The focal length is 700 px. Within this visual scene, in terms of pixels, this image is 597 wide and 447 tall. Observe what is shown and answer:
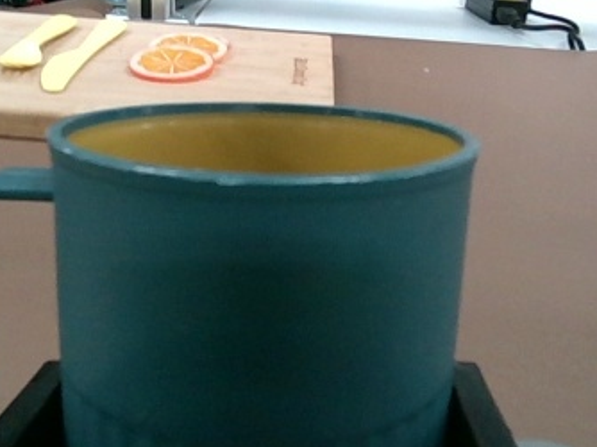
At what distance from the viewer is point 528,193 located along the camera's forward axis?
14.42 inches

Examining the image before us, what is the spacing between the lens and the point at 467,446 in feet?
0.43

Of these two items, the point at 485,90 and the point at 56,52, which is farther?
the point at 485,90

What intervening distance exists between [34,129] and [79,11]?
364 millimetres

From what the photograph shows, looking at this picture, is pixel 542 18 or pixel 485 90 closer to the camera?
pixel 485 90

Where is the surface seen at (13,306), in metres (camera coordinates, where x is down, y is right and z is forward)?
(0.029, -0.101, 0.250)

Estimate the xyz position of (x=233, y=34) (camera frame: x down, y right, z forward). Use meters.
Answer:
(-0.156, -0.054, 0.561)

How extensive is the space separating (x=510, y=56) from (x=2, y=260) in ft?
1.65

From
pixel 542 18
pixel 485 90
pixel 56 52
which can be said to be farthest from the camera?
pixel 542 18

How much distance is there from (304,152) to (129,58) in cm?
35.8

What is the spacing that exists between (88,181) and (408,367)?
58mm

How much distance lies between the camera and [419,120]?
0.14m

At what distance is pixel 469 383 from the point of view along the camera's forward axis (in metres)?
0.15

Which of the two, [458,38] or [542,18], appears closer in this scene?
[458,38]

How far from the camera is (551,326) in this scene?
0.26 metres

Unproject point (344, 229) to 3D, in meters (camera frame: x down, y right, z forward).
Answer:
(0.001, 0.006, 0.099)

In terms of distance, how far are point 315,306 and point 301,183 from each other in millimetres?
18

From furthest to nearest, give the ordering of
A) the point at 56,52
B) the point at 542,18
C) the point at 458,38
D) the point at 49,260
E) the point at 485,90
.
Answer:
the point at 542,18 → the point at 458,38 → the point at 485,90 → the point at 56,52 → the point at 49,260

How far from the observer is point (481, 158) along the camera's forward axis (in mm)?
406

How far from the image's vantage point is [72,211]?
0.350ft

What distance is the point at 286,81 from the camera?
46.0cm

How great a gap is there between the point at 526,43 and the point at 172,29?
0.39 m

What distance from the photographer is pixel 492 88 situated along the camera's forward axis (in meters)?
0.54
